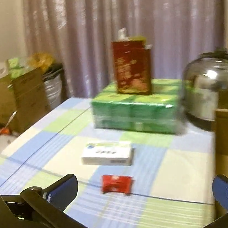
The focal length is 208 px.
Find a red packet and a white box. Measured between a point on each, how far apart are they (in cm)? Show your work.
Red packet: pixel (116, 183), depth ≈ 41.4 cm
White box: pixel (107, 156), depth ≈ 48.7 cm
Difference in the image plane ≈ 5.4 cm
Depth difference = 48.7 − 41.4 = 7.3 cm
Total distance = √(difference in the image plane² + depth difference²) = √(5.4² + 7.3²) = 9.1 cm
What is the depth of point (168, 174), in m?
0.461
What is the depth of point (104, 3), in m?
1.348
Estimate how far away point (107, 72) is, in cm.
161.7
